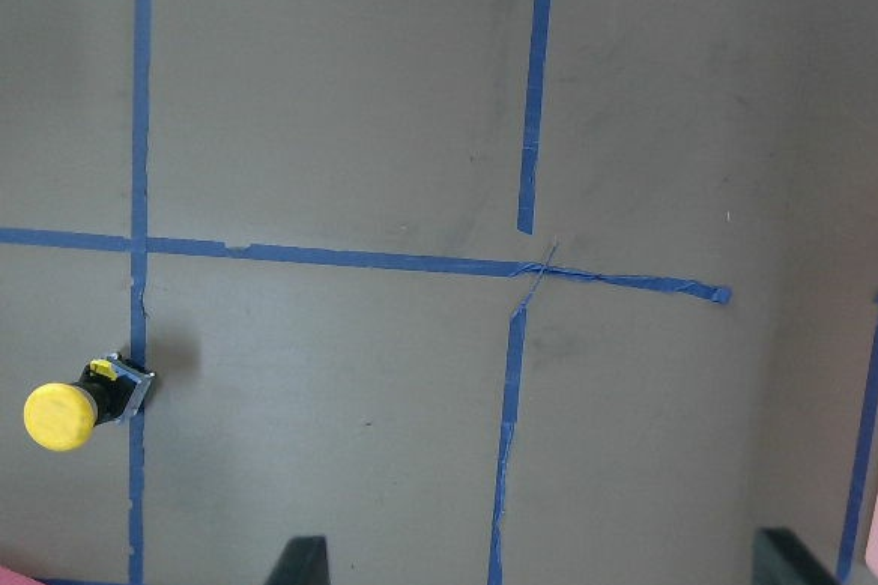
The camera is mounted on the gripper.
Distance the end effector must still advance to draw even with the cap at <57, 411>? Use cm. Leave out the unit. 21.4
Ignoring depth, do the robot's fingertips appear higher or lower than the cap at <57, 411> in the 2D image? lower
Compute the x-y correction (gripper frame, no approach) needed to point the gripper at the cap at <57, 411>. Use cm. 24.6 left, then 2.7 down
